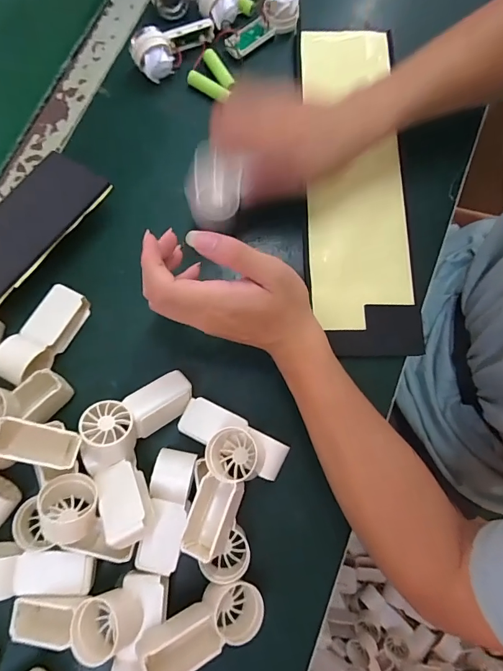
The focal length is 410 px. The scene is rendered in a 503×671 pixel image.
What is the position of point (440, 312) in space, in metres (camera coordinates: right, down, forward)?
(0.221, -0.027, 0.484)

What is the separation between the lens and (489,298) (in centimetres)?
38.7

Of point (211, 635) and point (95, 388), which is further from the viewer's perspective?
point (95, 388)

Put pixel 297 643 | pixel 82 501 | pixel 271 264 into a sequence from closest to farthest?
pixel 271 264 → pixel 82 501 → pixel 297 643

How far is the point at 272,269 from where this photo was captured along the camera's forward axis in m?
0.295

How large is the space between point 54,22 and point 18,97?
10.0 centimetres

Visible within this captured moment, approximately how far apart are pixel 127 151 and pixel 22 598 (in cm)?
40.5

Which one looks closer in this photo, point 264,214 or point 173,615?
point 173,615

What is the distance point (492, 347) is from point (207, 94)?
384 millimetres

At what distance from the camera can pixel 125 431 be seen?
0.312 metres

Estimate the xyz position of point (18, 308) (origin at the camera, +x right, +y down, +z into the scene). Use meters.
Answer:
(-0.212, -0.025, 0.371)

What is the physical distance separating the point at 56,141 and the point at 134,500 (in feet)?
1.195

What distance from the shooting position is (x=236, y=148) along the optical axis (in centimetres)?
34.3

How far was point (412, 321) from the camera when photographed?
39.6 centimetres

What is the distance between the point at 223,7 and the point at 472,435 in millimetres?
533

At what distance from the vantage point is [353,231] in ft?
1.370

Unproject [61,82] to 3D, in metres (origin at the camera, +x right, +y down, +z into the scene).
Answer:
(-0.204, -0.271, 0.435)

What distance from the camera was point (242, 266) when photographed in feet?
0.949

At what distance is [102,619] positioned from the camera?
1.032 ft

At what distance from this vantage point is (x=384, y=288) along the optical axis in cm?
40.8

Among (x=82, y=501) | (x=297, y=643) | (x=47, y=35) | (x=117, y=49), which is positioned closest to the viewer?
(x=82, y=501)

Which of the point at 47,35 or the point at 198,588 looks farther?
the point at 47,35

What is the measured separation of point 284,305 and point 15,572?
28.7cm
